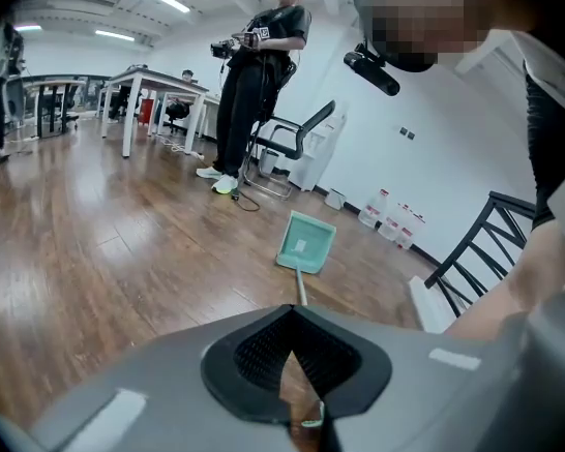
<question>Range to pixel <156, 295>? Roughly is fine. Tell me briefly.</question>
<answer>About 0.37m.</answer>
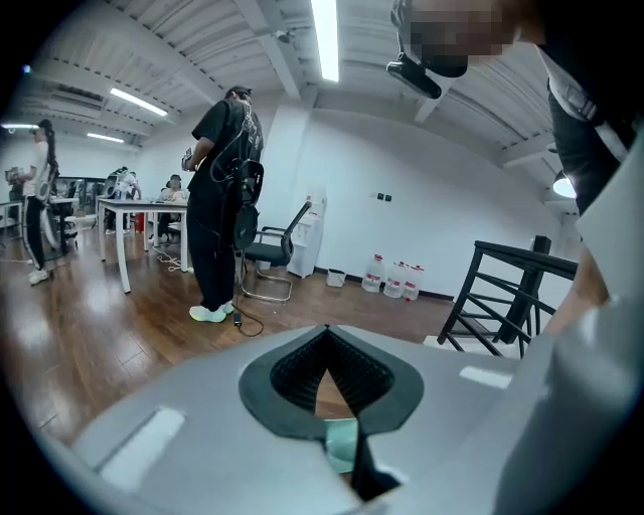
<question>Range to pixel <305, 305>? Roughly is fine. Tell me briefly.</question>
<answer>About 1.41m.</answer>
